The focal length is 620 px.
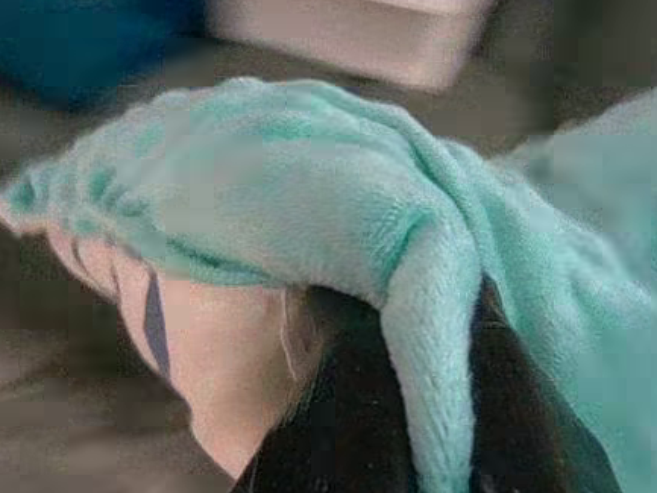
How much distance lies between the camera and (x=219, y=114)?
0.134 m

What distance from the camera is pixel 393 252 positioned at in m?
0.075

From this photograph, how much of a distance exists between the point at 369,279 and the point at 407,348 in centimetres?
1.3

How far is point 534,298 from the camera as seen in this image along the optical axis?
101 mm

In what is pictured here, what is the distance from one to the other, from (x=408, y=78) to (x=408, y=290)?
33.26 inches

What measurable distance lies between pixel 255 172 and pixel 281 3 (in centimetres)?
82.3

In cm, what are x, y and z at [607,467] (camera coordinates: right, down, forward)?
(3.0, 2.4, 6.4)

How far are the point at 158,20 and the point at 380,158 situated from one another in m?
0.865

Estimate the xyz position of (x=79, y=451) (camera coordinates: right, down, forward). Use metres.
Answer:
(-0.393, 0.325, 0.989)

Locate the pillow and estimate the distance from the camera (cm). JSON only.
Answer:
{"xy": [330, 196], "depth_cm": 8.5}

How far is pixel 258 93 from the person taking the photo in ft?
0.453

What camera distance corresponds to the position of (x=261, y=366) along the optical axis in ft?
0.354

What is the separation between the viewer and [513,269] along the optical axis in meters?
0.103

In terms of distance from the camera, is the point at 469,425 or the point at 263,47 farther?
the point at 263,47

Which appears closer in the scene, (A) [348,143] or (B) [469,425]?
(B) [469,425]

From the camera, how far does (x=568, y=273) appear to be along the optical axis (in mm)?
107

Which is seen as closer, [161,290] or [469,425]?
[469,425]

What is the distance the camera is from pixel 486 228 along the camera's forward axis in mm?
102
